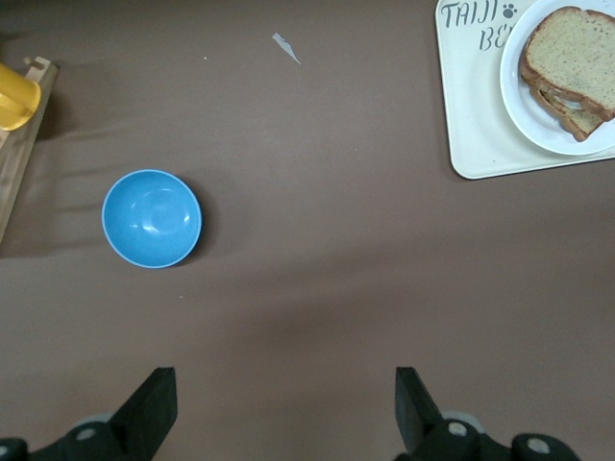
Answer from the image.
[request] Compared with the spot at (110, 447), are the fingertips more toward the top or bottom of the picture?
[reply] The fingertips are nearer the top of the picture than the spot at (110, 447).
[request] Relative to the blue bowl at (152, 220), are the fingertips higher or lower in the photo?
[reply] In the photo, the fingertips appear lower than the blue bowl at (152, 220).
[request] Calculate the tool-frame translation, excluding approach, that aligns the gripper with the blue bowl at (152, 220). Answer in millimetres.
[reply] To line the gripper up with the blue bowl at (152, 220) in its own frame, it should move 223 millimetres left and 49 millimetres up.
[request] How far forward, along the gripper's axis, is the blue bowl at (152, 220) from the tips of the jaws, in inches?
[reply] In the gripper's forward direction, the gap from the tips to the blue bowl at (152, 220) measures 15.3 inches.
